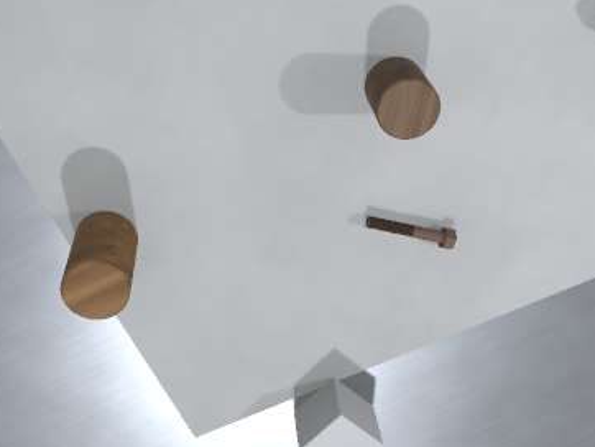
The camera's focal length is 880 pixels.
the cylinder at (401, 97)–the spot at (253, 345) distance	0.159 meters.
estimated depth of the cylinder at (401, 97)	0.359 meters.
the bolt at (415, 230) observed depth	0.418 meters.
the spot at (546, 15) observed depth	0.382 meters.
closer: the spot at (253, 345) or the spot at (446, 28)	The spot at (446, 28).
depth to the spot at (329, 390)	0.457 meters.
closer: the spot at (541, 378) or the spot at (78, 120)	The spot at (78, 120).
